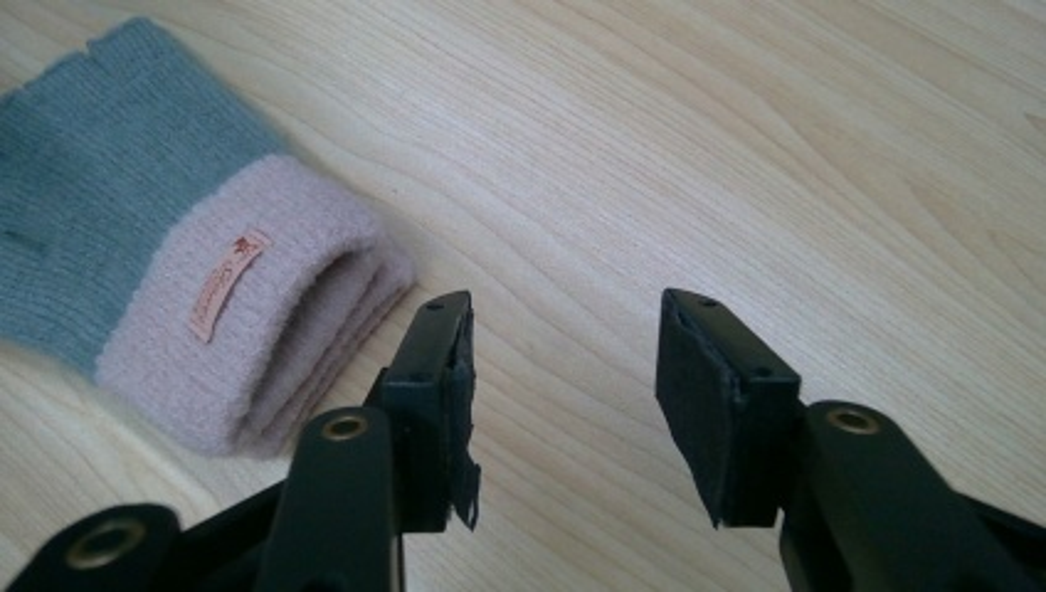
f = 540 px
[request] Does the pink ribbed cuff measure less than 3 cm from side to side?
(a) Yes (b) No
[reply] b
